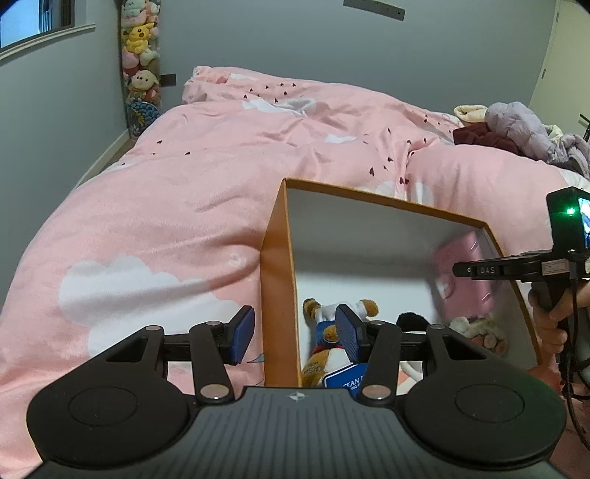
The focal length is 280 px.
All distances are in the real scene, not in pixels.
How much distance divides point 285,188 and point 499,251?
289 millimetres

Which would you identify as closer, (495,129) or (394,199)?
(394,199)

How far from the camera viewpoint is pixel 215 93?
26.45 inches

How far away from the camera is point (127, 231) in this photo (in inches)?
8.02

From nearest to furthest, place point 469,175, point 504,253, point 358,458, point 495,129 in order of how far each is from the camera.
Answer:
point 358,458
point 504,253
point 469,175
point 495,129

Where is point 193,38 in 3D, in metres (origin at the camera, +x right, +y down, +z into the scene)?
(-0.654, -1.316, 1.280)

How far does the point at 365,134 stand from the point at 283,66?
1.39 meters

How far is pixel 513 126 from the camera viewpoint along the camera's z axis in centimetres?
49.2

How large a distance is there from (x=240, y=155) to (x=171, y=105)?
176.2 centimetres

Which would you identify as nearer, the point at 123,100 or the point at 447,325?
the point at 447,325

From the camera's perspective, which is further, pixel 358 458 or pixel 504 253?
pixel 504 253

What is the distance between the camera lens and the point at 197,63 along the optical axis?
1.42 meters

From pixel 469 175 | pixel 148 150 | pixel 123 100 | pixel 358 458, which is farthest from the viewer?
pixel 123 100

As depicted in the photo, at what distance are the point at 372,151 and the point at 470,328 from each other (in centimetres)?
31.1

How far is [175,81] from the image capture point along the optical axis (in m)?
1.49

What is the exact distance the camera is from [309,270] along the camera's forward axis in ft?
1.07

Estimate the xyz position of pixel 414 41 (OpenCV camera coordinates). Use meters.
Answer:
(0.795, -1.382, 1.353)

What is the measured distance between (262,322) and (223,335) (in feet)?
0.50

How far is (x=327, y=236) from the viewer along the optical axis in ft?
1.02

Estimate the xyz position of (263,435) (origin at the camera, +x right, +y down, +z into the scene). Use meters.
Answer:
(-0.007, 0.039, 0.047)

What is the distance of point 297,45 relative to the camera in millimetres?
1406

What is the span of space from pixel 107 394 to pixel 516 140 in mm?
816

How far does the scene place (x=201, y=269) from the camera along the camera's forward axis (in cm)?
23.5
